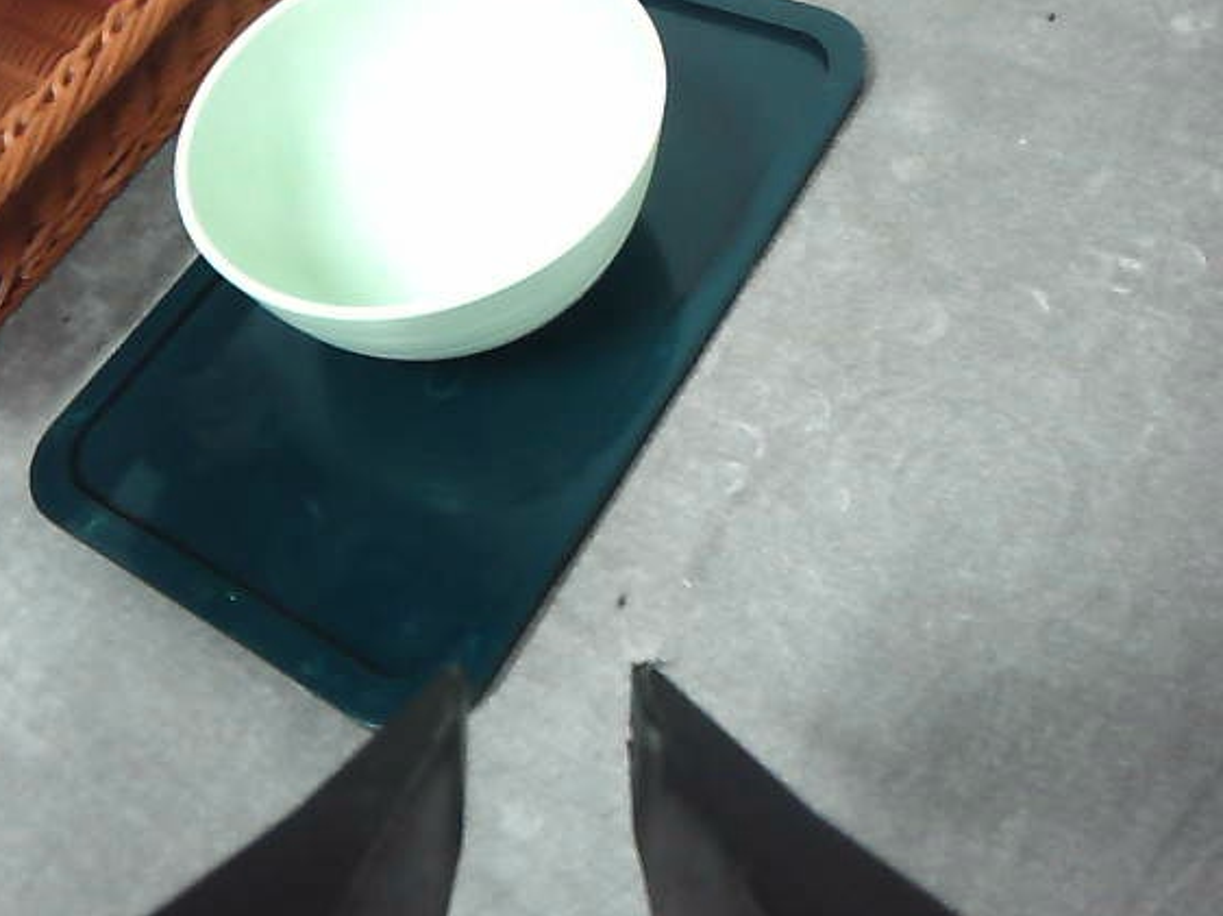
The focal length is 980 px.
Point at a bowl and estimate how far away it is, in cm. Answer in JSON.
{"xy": [412, 166], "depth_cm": 31.4}
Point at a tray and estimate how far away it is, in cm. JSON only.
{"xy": [368, 518], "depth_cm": 27.6}
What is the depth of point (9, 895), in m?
0.250
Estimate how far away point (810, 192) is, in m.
0.305
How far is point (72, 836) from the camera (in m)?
0.254
